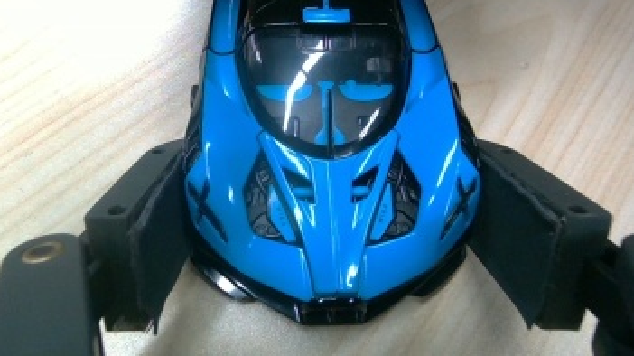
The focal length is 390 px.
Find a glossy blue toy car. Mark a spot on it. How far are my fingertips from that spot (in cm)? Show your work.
Where the fingertips would meet: at (322, 165), depth ≈ 11.4 cm
Glossy blue toy car: at (329, 152), depth ≈ 7.9 cm
Ahead = object depth - fingertip depth = 7.9 - 11.4 = -3.5 cm
Right of the fingertips ≈ -0.1 cm
Down from the fingertips ≈ -0.5 cm
Total distance = √(ahead² + right² + down²) = √((-3.5)² + (-0.1)² + (-0.5)²) = 3.5 cm
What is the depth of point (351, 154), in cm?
7.9
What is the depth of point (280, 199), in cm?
7.7
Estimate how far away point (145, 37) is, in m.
0.138
